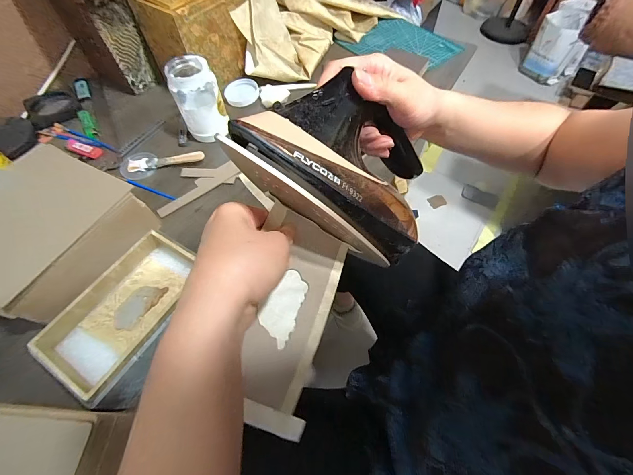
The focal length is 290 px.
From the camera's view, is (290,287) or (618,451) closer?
(618,451)

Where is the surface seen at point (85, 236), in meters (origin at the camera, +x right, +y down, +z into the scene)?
(-0.287, -0.001, 0.370)

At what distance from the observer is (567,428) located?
0.147 meters

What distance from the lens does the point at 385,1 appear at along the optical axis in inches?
48.12

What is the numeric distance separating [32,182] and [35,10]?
40.7 cm

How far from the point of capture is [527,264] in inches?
9.19

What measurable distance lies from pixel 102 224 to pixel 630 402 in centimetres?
49.3

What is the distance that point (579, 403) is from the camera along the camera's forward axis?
148mm

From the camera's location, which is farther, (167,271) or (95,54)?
(95,54)

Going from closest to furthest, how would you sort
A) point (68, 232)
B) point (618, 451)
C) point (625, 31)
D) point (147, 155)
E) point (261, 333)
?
point (618, 451)
point (261, 333)
point (68, 232)
point (147, 155)
point (625, 31)

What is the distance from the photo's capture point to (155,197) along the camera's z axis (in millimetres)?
497

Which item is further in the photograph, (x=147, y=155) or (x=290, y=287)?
(x=147, y=155)

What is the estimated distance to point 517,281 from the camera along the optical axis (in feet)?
0.760

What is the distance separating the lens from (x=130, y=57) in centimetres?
58.8

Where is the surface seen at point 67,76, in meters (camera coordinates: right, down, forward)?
(-0.531, -0.344, 0.633)

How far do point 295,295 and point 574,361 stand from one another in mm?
190

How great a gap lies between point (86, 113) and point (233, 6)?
35.9 cm

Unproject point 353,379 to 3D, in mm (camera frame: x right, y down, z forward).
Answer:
(60, 227, 472)

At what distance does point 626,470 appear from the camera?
120mm

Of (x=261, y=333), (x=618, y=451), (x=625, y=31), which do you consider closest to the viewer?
(x=618, y=451)

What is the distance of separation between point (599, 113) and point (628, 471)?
36.7 centimetres

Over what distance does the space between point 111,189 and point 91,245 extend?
0.080 metres

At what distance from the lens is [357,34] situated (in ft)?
2.349
